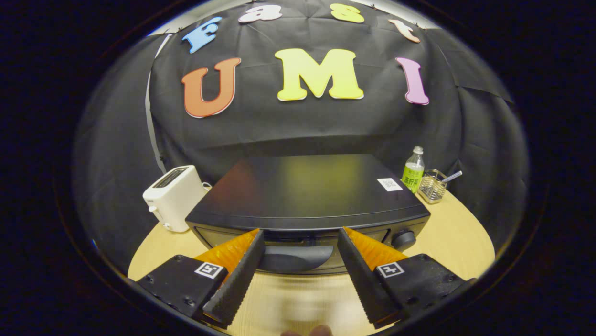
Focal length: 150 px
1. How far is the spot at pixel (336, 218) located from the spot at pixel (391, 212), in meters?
0.066 m
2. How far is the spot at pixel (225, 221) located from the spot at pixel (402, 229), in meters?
0.207 m
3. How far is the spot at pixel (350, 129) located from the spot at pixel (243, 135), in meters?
0.429 m
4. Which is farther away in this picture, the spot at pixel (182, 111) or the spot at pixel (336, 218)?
the spot at pixel (182, 111)
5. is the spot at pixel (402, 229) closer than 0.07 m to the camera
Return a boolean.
false
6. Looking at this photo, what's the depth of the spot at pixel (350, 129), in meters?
0.576 m
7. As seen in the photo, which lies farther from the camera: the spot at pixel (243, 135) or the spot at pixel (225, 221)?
the spot at pixel (243, 135)
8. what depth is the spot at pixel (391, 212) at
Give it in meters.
0.143 m
